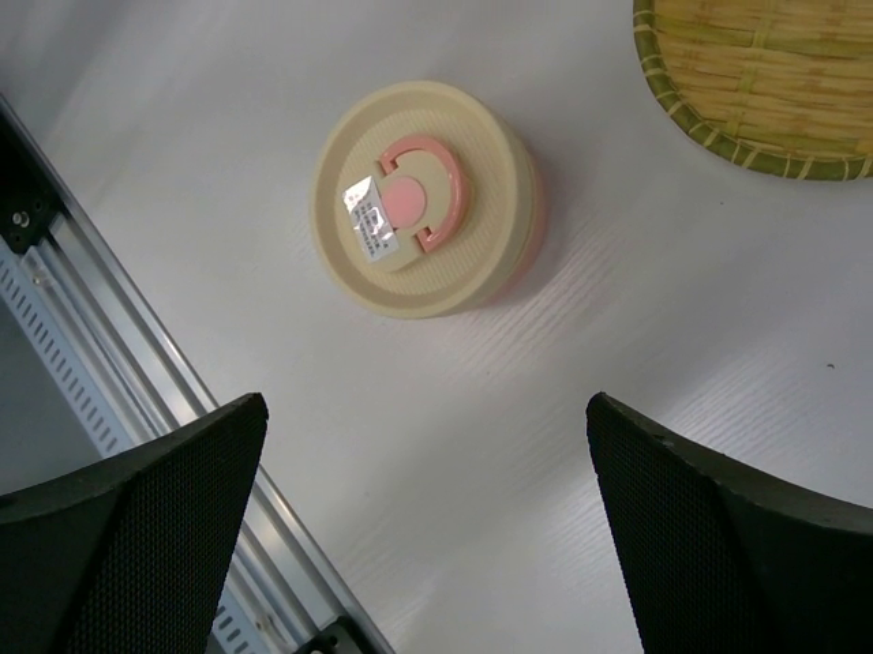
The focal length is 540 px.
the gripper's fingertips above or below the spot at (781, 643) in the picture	above
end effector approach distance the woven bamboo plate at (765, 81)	0.17 m
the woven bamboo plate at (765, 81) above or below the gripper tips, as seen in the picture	above
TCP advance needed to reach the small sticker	0.13 m
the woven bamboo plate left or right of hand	right
